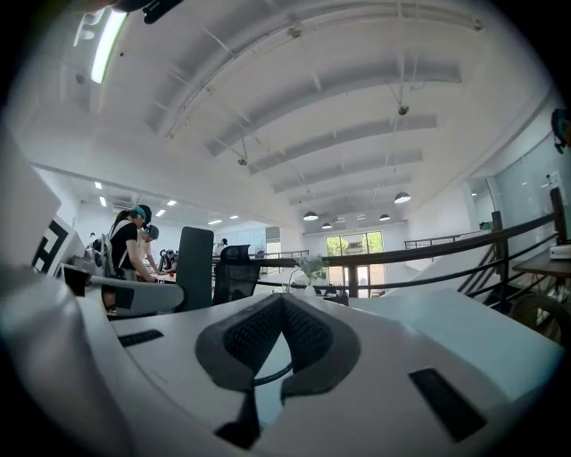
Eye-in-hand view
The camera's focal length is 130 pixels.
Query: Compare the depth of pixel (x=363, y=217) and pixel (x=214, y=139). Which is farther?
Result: pixel (x=363, y=217)
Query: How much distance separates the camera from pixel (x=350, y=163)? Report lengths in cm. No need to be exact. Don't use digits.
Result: three hundred eighty-eight centimetres
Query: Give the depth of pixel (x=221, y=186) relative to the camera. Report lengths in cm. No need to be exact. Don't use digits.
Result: three hundred fifty-nine centimetres
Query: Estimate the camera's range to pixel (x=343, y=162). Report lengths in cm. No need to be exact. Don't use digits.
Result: three hundred eighty-two centimetres
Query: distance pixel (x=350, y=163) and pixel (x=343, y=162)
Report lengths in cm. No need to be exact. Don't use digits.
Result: twenty-five centimetres
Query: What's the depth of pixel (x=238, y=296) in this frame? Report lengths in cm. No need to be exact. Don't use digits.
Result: ninety-nine centimetres
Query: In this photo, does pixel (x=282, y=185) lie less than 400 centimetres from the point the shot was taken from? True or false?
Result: false
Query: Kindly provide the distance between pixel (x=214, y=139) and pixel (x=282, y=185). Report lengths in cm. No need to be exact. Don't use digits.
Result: three hundred four centimetres
